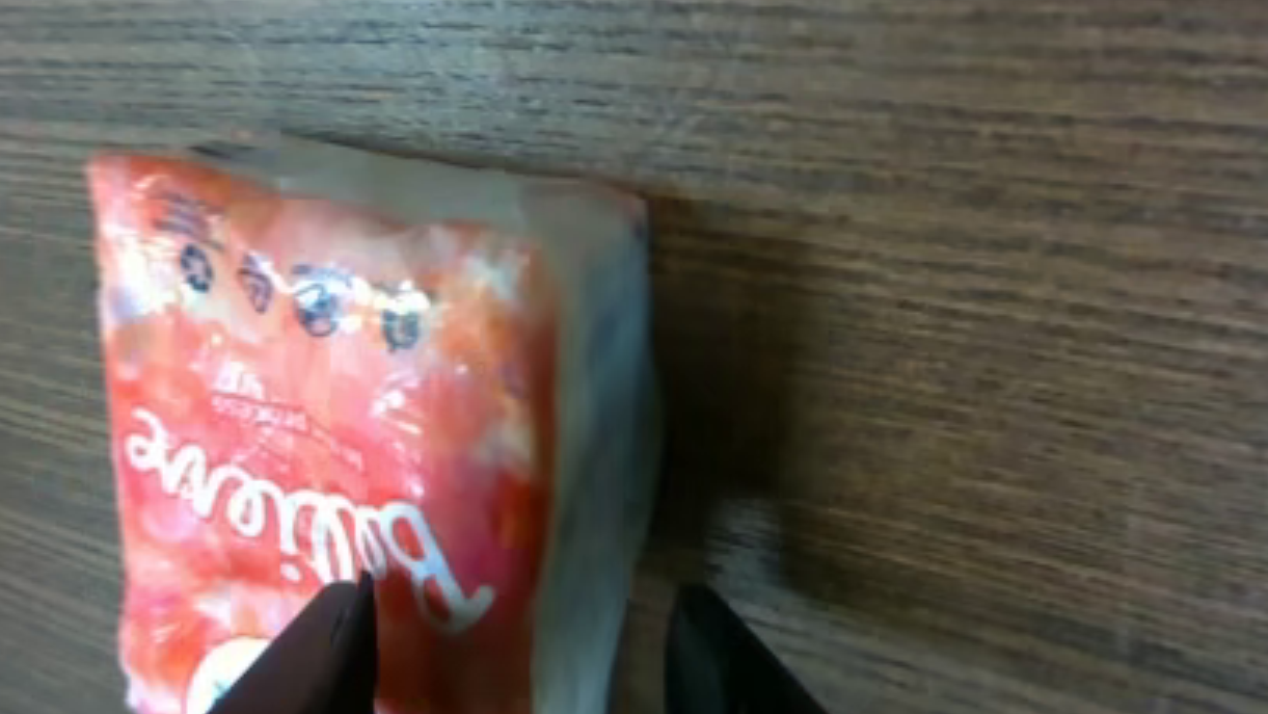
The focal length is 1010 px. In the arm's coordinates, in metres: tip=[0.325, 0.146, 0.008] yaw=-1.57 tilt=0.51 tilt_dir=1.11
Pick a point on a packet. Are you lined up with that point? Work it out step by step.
Packet: at (375, 310)
Going straight down, the gripper lands at: (517, 630)
Error right in the picture: about -0.009 m
Error up in the picture: about 0.032 m
Picture right, in the arm's axes = (cos(yaw), sin(yaw)) = (cos(-1.57), sin(-1.57)) = (0.001, -1.000)
Picture up, in the arm's axes = (-sin(yaw), cos(yaw)) = (1.000, 0.001)
Move = error right * picture right + error up * picture up = -0.009 * (0.001, -1.000) + 0.032 * (1.000, 0.001) = (0.032, 0.009) m
New position = tip + move = (0.325, 0.146) + (0.032, 0.009) = (0.357, 0.155) m
Distance to move = sqrt(0.032^2 + 0.009^2) = 0.033 m
Lined up (within 0.02 m)? 0.033 >= 0.02, so no
